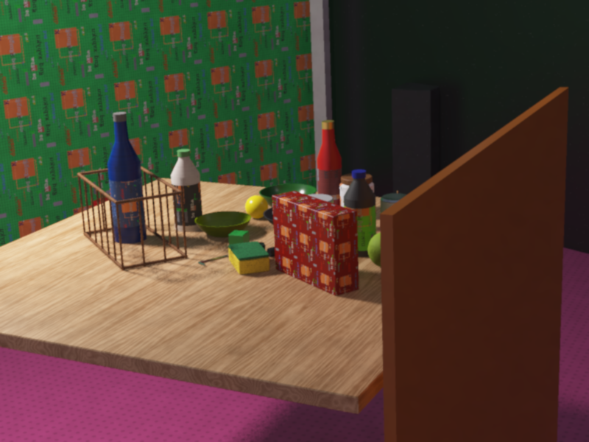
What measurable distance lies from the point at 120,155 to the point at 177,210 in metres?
0.206

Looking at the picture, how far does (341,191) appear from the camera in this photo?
100.65 inches

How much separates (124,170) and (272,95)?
130.50 inches

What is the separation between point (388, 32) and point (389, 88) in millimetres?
288

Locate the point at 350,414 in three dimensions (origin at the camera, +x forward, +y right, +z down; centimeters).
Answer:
(330.7, 17.5, 60.9)

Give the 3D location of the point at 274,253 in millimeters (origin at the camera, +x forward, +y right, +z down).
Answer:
(2218, -41, 68)

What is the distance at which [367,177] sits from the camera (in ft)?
8.380

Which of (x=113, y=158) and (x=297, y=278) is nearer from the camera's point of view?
(x=297, y=278)

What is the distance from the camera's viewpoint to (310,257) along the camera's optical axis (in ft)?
6.915

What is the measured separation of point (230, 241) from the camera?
2.367 metres

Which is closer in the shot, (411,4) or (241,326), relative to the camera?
(241,326)

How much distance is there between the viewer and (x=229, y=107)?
216.06 inches

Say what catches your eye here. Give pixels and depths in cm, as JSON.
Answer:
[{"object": "bottle", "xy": [191, 191], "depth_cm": 249.3}, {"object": "bowl", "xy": [222, 222], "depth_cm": 253.5}]

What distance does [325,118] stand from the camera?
568.5 centimetres

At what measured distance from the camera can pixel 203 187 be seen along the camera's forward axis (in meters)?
2.921

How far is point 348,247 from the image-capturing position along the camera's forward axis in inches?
80.75

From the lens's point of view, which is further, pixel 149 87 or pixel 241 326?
pixel 149 87

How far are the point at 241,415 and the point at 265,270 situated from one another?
1234mm
